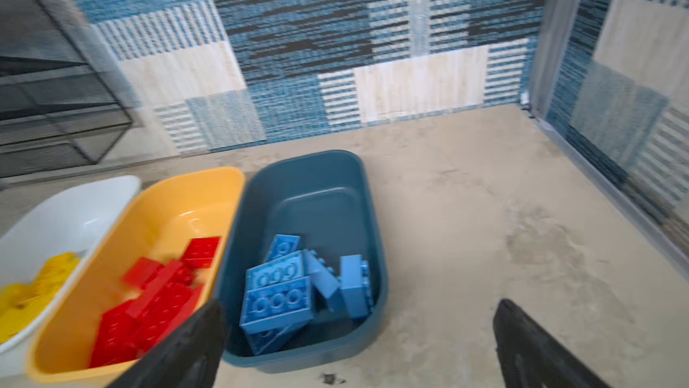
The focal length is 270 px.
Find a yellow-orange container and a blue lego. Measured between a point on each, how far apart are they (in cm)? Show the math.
Yellow-orange container: pixel (187, 208), depth ≈ 43.2 cm
Blue lego: pixel (354, 267), depth ≈ 26.2 cm
Offset across the image ≈ 27.0 cm
Depth offset = 43.2 − 26.2 = 17.0 cm
Distance = √(offset across the image² + depth offset²) = √(27.0² + 17.0²) = 31.9 cm
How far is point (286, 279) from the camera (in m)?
0.293
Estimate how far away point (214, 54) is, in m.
0.497
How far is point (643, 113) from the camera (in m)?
0.346
